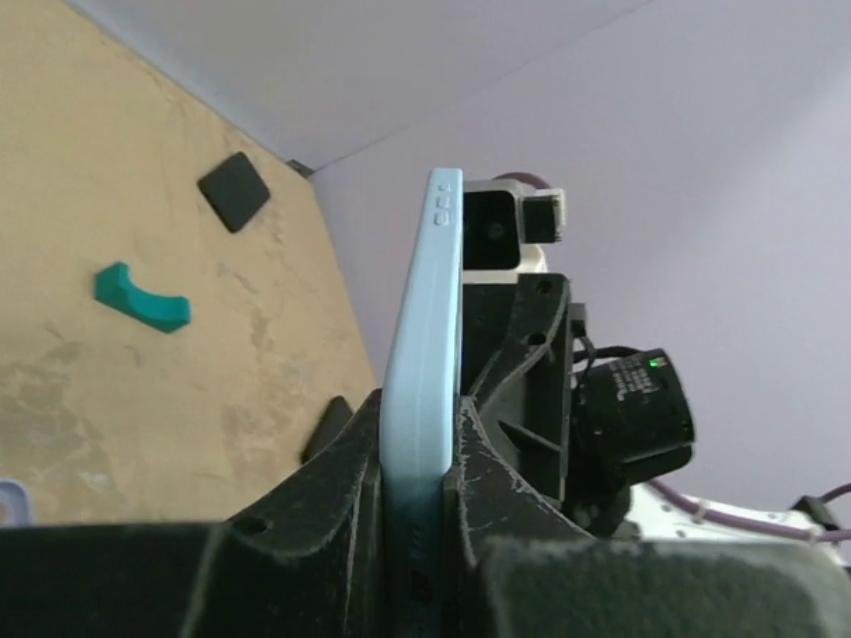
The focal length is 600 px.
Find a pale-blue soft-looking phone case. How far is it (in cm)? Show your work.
Pixel: (421, 384)
Endpoints: (381, 399), (456, 405)
Span in the image = sqrt((456 - 381)**2 + (405 - 399)**2) = 75 px
True span ~ 1.3 cm
Depth = focal length * true span / span in the image = 600 * 1.3 / 75 = 10.4 cm
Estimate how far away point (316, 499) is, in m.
0.08
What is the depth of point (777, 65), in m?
0.87
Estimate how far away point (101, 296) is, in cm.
45.2
